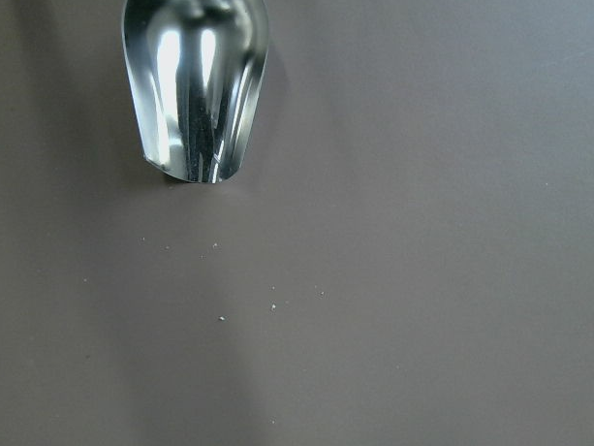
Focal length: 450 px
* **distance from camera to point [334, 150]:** 0.34 metres
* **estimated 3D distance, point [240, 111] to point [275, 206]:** 0.07 metres
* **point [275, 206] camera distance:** 0.34 metres
